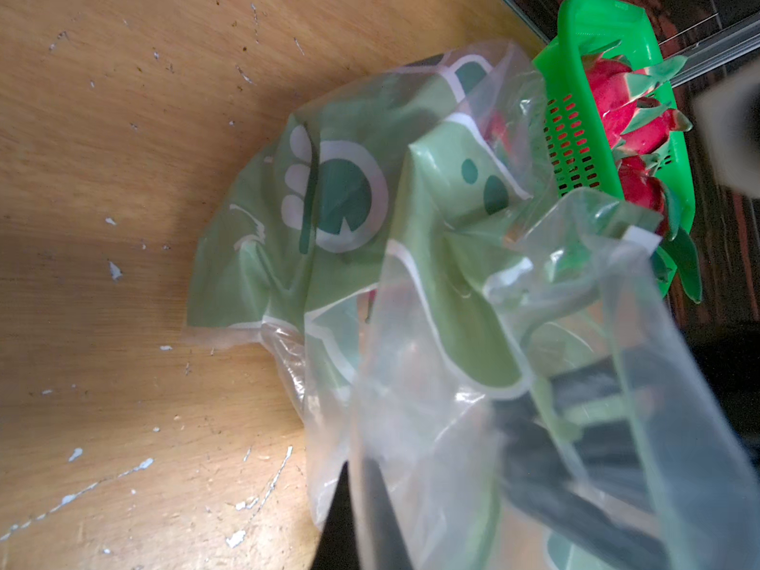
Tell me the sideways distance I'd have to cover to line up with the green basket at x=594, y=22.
About 23.3cm right, I think.
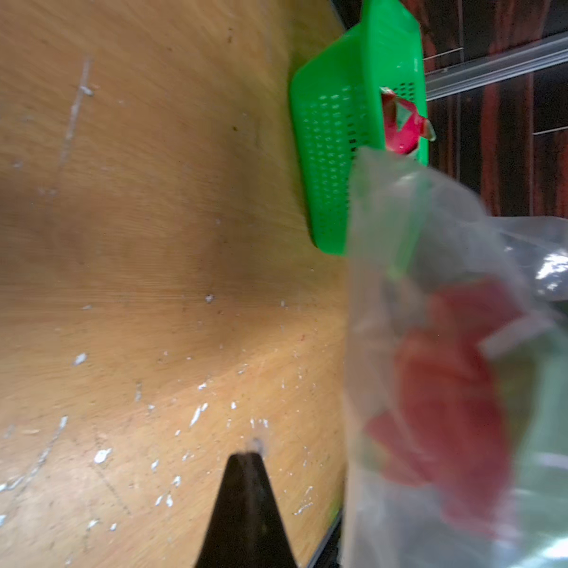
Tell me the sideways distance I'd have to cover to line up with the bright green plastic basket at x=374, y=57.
About 11.2cm right, I think.
